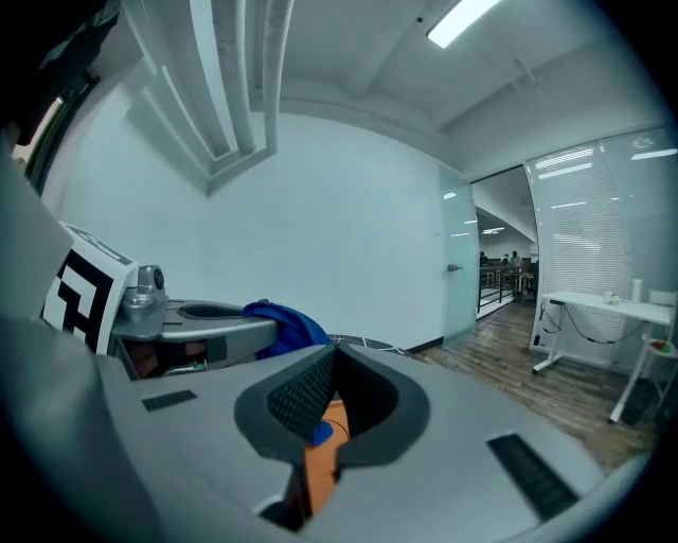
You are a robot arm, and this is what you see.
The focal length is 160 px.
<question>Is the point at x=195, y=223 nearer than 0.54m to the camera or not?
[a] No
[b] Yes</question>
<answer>[a] No</answer>
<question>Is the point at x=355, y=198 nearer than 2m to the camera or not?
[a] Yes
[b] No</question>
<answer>[a] Yes</answer>
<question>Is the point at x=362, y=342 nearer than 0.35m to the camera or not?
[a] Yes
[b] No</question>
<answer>[b] No</answer>
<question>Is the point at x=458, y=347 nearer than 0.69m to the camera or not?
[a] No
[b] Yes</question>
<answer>[a] No</answer>
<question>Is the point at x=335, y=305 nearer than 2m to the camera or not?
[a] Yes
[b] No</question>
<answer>[a] Yes</answer>
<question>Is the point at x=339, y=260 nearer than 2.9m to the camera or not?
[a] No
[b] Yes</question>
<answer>[b] Yes</answer>
